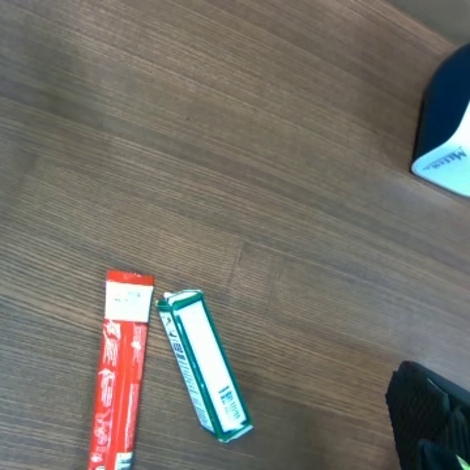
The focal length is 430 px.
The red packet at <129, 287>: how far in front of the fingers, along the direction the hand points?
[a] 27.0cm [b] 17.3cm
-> [b]
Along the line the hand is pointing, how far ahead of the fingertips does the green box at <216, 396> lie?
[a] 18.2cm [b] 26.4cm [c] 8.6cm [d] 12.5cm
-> [d]
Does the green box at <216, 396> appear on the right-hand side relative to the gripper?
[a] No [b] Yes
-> [b]
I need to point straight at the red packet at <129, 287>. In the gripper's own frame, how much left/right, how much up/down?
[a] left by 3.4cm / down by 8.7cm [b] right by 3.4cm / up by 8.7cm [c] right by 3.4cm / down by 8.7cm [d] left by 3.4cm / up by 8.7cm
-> [a]
